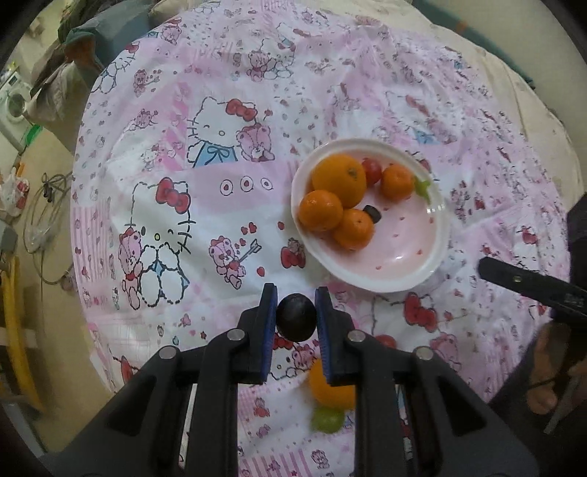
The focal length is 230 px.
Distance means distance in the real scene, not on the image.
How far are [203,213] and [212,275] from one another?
0.210 ft

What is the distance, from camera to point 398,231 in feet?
0.846

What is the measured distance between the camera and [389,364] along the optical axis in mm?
61

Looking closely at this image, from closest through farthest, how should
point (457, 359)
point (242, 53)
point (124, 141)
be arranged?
point (457, 359) → point (124, 141) → point (242, 53)

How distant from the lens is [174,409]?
1.87 inches

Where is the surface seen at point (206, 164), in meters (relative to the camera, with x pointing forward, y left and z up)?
(0.235, 0.101, 0.080)

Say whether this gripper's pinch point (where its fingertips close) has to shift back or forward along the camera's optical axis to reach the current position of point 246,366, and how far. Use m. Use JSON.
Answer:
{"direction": "back", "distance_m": 0.063}

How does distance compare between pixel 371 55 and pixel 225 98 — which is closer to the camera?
pixel 225 98

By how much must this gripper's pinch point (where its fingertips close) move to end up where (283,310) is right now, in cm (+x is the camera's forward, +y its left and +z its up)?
(-2.1, 0.5, -0.3)

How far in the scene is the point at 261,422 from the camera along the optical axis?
158mm

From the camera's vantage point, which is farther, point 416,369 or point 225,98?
point 225,98

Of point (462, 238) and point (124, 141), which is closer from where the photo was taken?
point (124, 141)

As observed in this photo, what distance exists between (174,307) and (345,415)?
19.3 cm

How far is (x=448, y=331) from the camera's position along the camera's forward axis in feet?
0.675

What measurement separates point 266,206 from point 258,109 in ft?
0.501

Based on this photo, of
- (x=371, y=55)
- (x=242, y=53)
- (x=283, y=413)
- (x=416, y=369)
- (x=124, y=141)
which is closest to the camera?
(x=416, y=369)

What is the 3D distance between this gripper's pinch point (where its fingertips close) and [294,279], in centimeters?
9.0

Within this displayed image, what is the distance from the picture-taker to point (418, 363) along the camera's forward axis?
0.059m

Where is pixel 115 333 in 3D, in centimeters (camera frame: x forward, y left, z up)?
(17.4, 20.0, -10.9)

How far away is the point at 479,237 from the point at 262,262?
32.6cm

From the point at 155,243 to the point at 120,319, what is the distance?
97 millimetres

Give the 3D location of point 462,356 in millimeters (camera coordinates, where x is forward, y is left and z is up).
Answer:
(189, -204, -147)

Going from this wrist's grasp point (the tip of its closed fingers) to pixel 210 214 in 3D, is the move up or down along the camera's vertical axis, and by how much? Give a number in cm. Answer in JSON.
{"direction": "up", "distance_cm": 5.7}

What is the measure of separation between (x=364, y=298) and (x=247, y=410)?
165 millimetres

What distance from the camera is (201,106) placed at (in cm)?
26.8

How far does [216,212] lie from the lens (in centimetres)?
22.1

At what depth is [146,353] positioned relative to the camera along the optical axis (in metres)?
0.162
